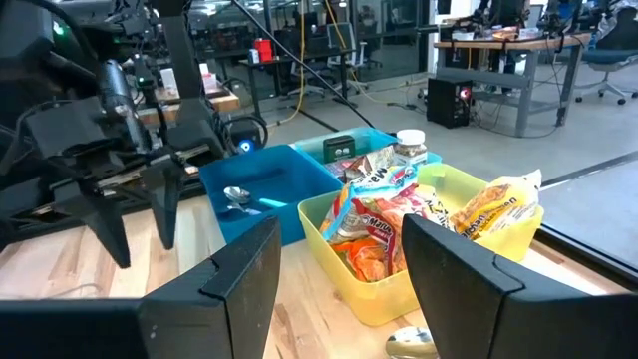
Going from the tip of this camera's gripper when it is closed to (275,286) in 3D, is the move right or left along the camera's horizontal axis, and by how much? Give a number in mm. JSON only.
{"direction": "left", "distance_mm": 23}

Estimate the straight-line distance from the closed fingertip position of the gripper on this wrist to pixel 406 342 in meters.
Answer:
0.23

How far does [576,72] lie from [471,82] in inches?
36.51

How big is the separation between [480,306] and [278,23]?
4.97m

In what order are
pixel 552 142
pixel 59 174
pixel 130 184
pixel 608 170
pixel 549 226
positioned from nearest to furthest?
pixel 59 174 < pixel 130 184 < pixel 549 226 < pixel 608 170 < pixel 552 142

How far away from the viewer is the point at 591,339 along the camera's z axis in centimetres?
4.3

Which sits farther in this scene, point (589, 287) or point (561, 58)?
point (561, 58)

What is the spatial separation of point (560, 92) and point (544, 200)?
2.01 m

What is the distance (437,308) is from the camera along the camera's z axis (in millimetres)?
84

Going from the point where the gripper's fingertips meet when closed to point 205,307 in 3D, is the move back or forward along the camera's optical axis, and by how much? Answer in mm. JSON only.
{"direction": "back", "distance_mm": 57}

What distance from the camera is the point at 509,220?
0.35m

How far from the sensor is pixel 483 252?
0.08 metres

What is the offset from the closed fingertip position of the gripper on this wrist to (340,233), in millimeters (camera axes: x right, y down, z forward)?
(18, 49, 283)

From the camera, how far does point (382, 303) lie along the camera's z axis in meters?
0.32

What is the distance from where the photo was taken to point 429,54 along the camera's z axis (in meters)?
5.57

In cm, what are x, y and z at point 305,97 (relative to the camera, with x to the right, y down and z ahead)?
(-17.5, -125.5, 509.4)

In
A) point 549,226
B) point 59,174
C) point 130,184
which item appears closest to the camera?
point 59,174

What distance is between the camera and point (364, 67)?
5406mm

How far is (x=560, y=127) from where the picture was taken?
122.24 inches

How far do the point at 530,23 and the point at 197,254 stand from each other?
3802 millimetres

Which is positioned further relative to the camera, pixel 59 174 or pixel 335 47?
pixel 335 47

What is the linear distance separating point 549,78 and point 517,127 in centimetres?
99.9

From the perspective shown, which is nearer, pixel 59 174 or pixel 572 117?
pixel 59 174

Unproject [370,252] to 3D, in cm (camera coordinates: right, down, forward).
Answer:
(6.3, 8.8, 38.0)

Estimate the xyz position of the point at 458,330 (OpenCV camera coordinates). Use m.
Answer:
(0.033, 0.035, 0.074)

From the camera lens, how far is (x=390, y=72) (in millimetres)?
5584

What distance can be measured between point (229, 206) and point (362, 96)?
15.571 ft
